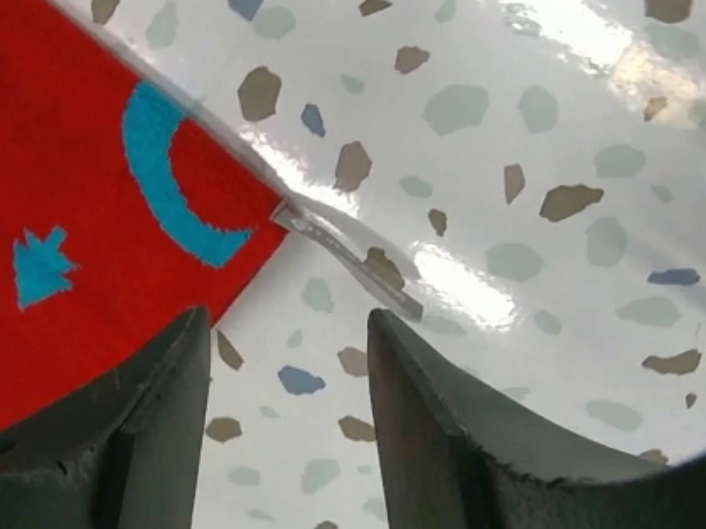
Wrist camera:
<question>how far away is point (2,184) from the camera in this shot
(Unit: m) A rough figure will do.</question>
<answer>0.23 metres</answer>
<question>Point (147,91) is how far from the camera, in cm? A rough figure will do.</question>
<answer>22 centimetres</answer>
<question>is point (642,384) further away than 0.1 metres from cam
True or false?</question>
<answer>True</answer>
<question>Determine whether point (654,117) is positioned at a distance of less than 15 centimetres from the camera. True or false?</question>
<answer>False</answer>
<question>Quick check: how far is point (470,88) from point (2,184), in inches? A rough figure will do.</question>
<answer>7 inches</answer>
